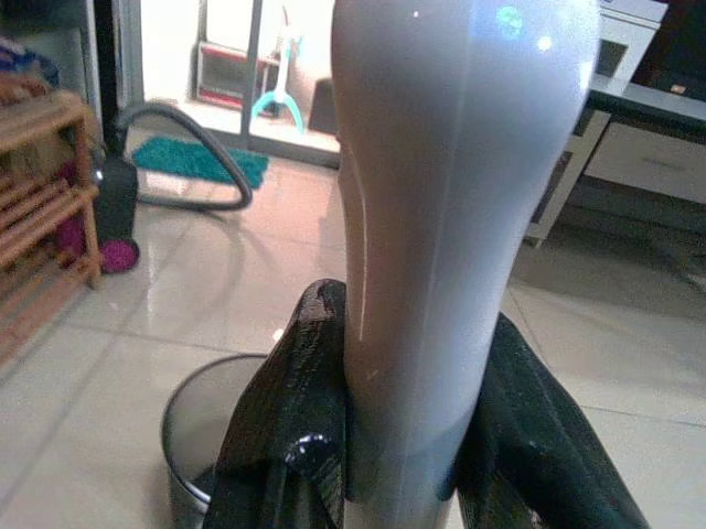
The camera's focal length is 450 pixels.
Which is the more distant of the spot at x=260, y=391 and the spot at x=57, y=74? -> the spot at x=57, y=74
For this image, determine the depth of the spot at x=365, y=422. Round it. -> 6 cm
Depth reading at the spot at x=114, y=278? Round it. -> 104 cm
